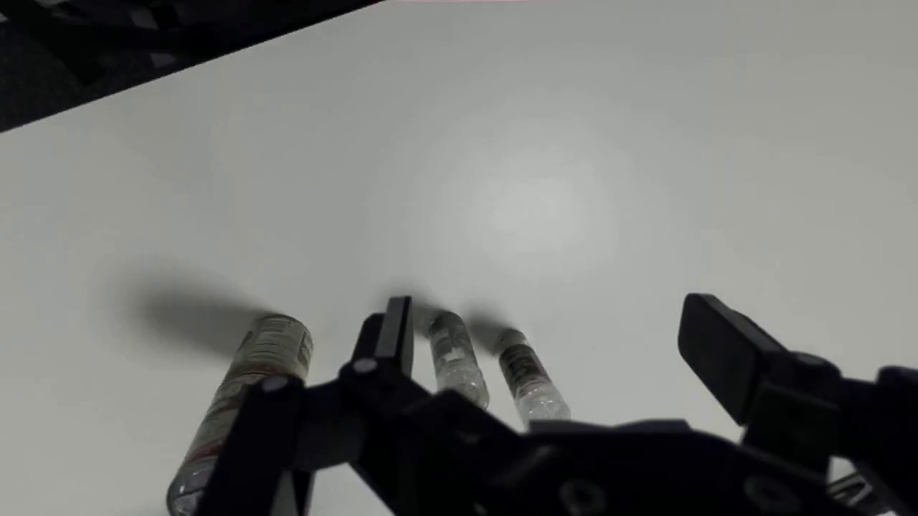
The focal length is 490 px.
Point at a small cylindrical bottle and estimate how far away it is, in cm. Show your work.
Pixel: (457, 370)
Endpoints: (435, 369), (474, 356)
Size in the image = sqrt((474 - 435)^2 + (369 - 356)^2) = 41 px
Real size: about 3.9 cm
Depth = focal length * real size / size in the image = 490 * 3.9 / 41 = 46.6 cm
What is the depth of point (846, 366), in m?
0.662
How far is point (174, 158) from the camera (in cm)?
45.4
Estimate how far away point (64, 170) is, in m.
0.445
